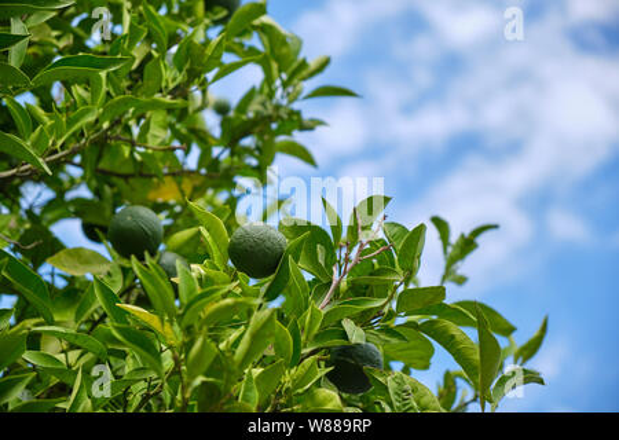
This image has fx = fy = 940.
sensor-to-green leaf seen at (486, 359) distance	85 centimetres
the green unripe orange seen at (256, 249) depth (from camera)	86 centimetres
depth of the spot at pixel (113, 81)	105 centimetres
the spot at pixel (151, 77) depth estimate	108 centimetres
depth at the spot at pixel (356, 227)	93 centimetres
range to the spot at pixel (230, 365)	73 centimetres
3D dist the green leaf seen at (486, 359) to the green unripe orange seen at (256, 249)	23 centimetres
